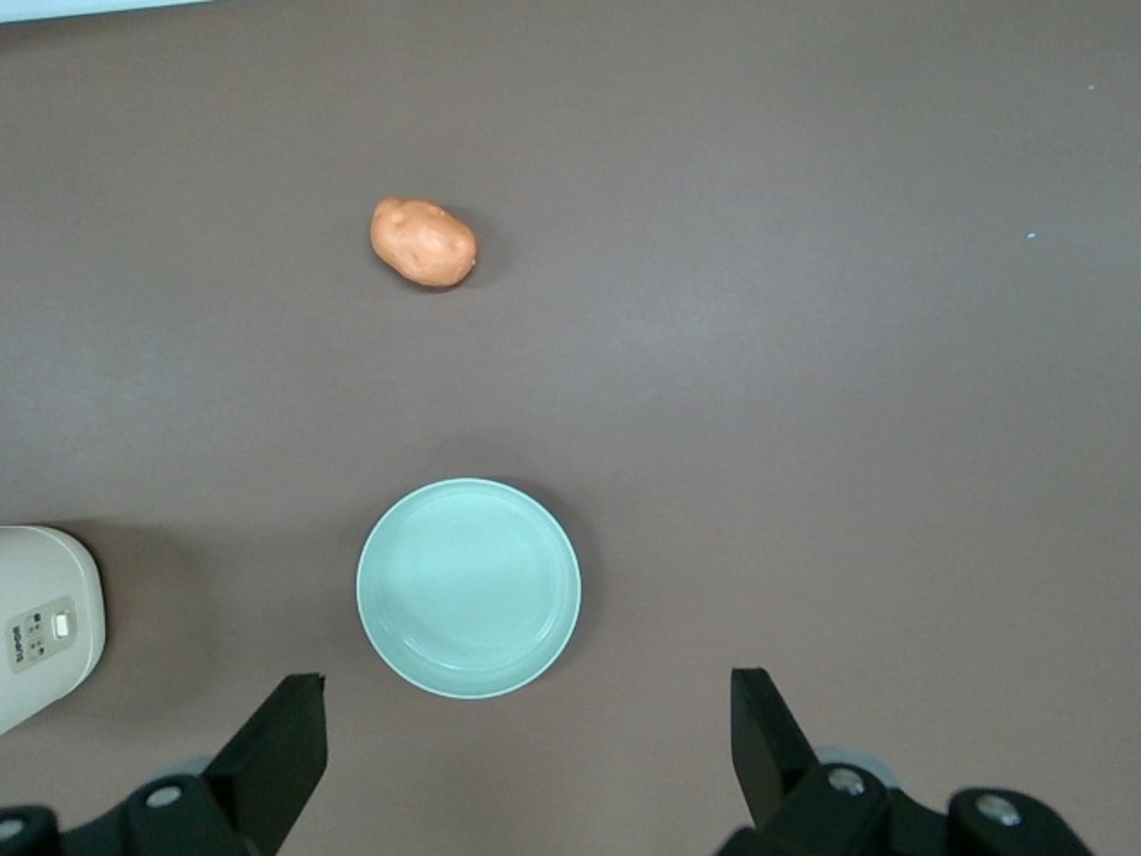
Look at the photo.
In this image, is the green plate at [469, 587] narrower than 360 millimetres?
Yep.
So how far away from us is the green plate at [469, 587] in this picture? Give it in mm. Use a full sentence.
From the lens, the green plate at [469, 587] is about 626 millimetres away.
